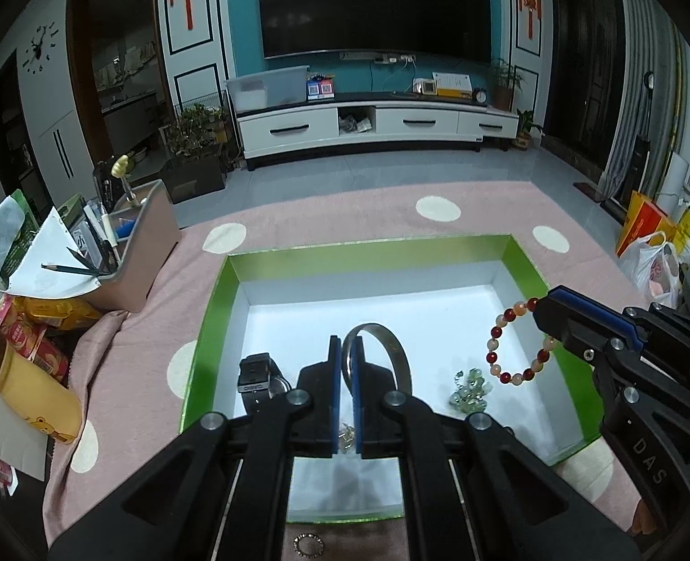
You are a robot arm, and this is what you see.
Operator: How far away does the spot at (306,123) sit from the point where this was shot?
Robot: Its depth is about 146 cm.
Operator: Quick one: depth of the spot at (143,338)?
Robot: Looks like 25 cm.
Operator: By what amount is the spot at (325,56) deeper than the spot at (357,297)?
Robot: Roughly 112 cm farther from the camera.
Operator: How much farther into the scene does the spot at (282,135) lie than the spot at (334,252)?
Robot: I'd say 124 cm.
Operator: distance the spot at (357,297) and the spot at (325,56)
Robot: I get 189 cm.
